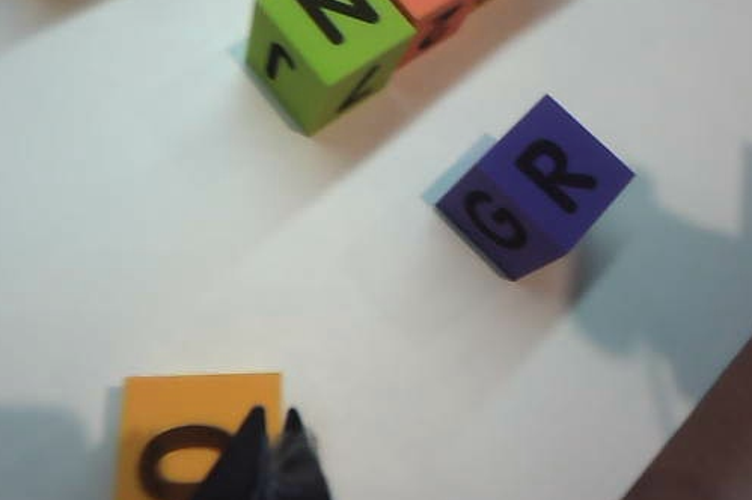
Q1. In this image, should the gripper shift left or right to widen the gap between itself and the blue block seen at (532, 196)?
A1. left

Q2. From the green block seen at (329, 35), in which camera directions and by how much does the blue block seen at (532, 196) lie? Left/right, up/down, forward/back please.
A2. right 8.1 cm, down 6.6 cm, back 1.1 cm

